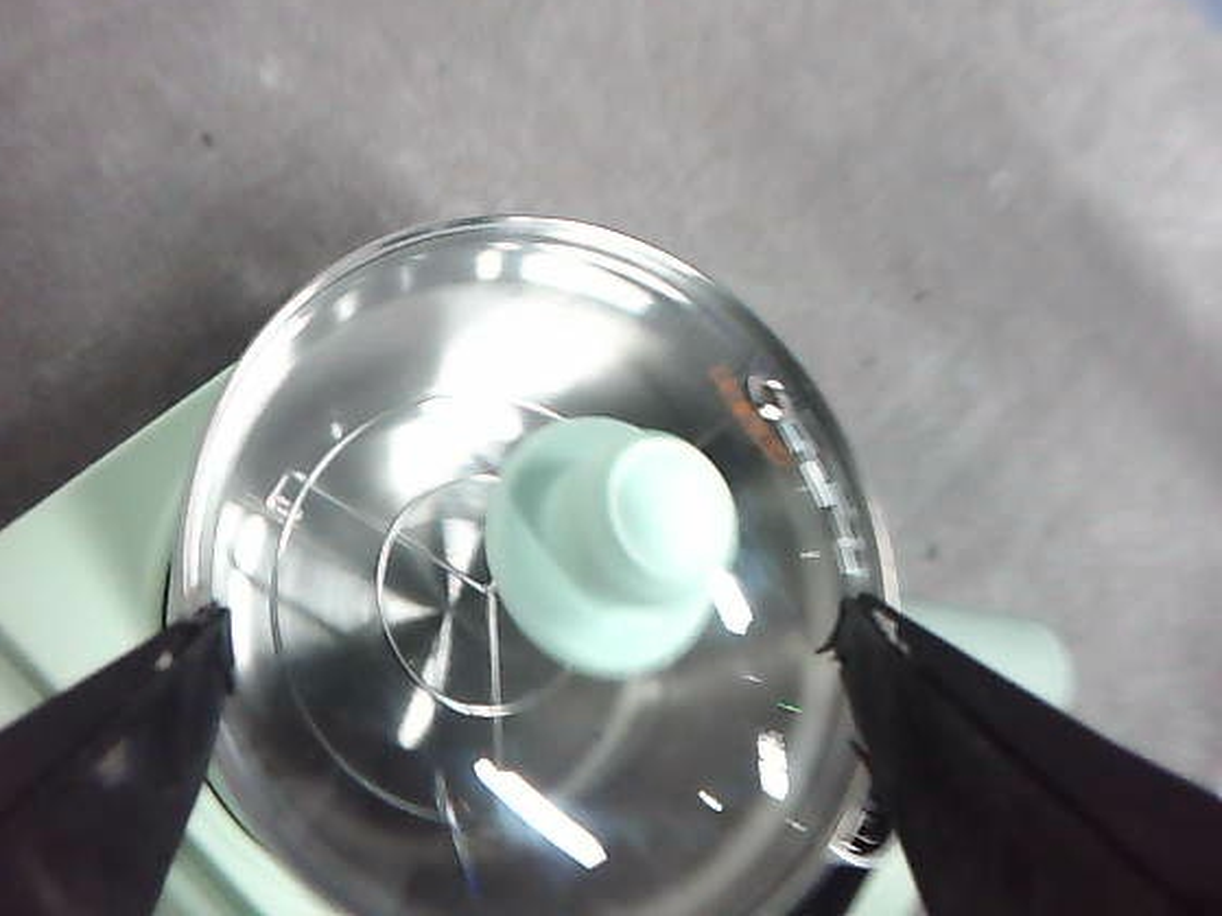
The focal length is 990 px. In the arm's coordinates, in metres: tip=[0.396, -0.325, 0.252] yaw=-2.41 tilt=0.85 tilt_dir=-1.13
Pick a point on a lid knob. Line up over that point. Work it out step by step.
Lid knob: pixel (613, 517)
Spot straight below the gripper: (329, 772)
Error right in the picture ≈ 0.023 m
Error up in the picture ≈ 0.027 m
Picture right, in the arm's axes = (cos(yaw), sin(yaw)) = (cos(-2.41), sin(-2.41)) = (-0.744, -0.668)
Picture up, in the arm's axes = (-sin(yaw), cos(yaw)) = (0.668, -0.744)
Move = error right × picture right + error up × picture up = 0.023 × (-0.744, -0.668) + 0.027 × (0.668, -0.744) = (0.001, -0.035) m
New position = tip + move = (0.396, -0.325) + (0.001, -0.035) = (0.397, -0.360) m
Distance to move = √(0.001² + (-0.035)²) = 0.035 m
Lined up before the move (within 0.02 m)? 0.035 ≥ 0.02, so no
